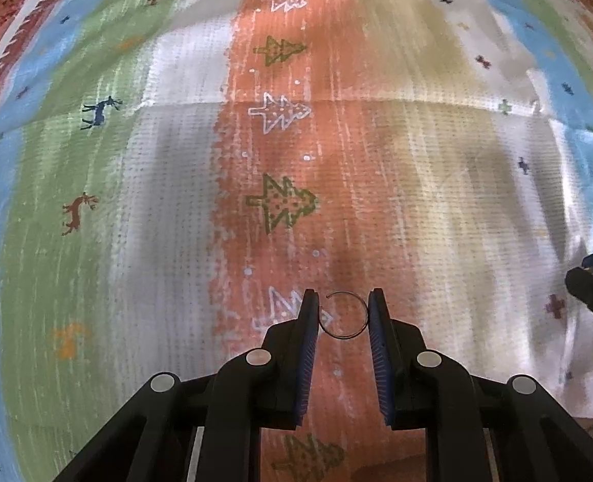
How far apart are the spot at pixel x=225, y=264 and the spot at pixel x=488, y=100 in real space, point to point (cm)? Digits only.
24.4
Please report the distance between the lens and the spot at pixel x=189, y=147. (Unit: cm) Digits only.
19.1
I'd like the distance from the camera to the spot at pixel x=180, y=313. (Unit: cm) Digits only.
16.2
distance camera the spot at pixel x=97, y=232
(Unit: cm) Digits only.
17.1
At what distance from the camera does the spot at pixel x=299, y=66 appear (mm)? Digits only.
214
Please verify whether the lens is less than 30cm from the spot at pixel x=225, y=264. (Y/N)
Y.
